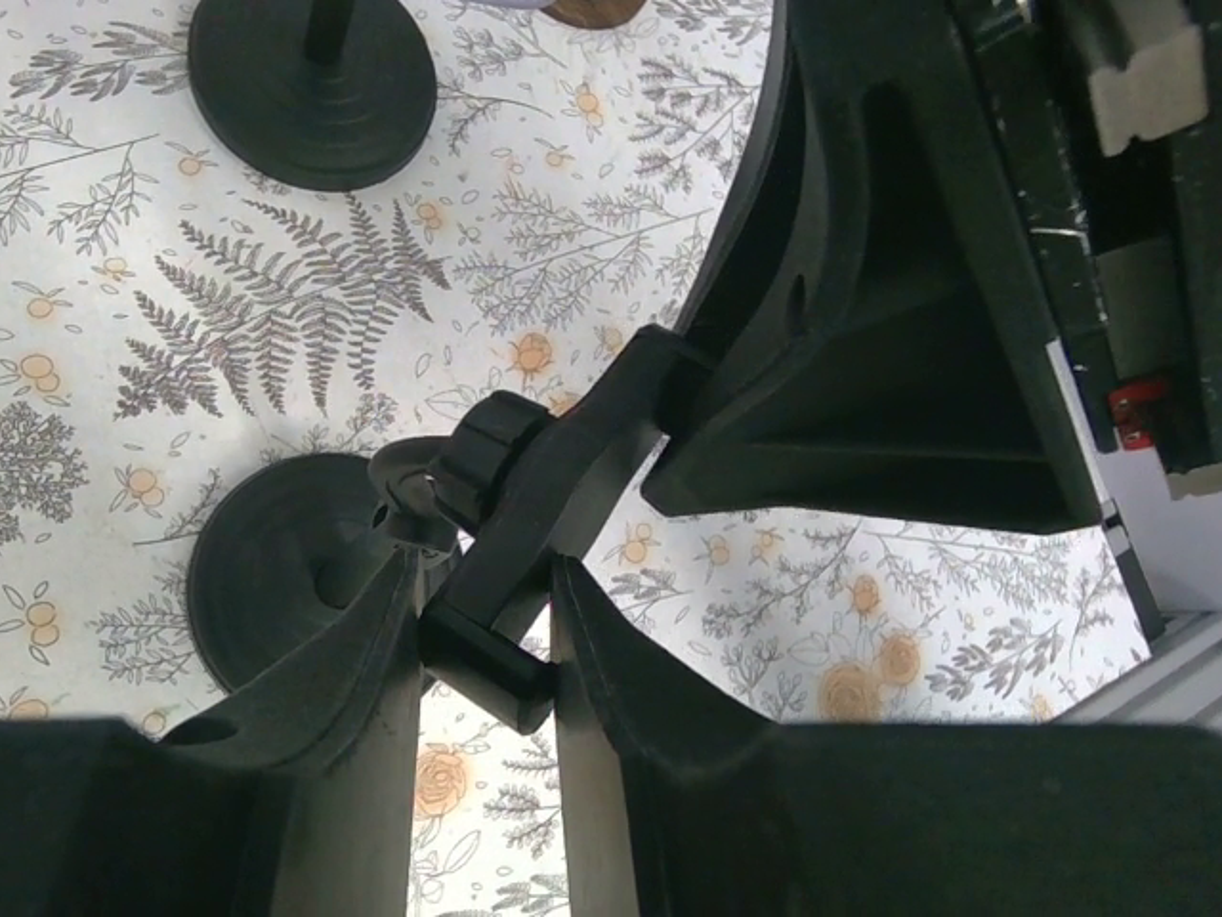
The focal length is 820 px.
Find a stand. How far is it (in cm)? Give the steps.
Pixel: (312, 75)
Opposite edges: (195, 95), (436, 95)
Size in pixels = 436 - 195 = 241 px
Actual size ≈ 10.8 cm
Distance = focal length × actual size / size in pixels = 820 × 10.8 / 241 = 36.7 cm
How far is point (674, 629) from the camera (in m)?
0.394
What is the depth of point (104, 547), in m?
0.315
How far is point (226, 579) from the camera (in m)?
0.316
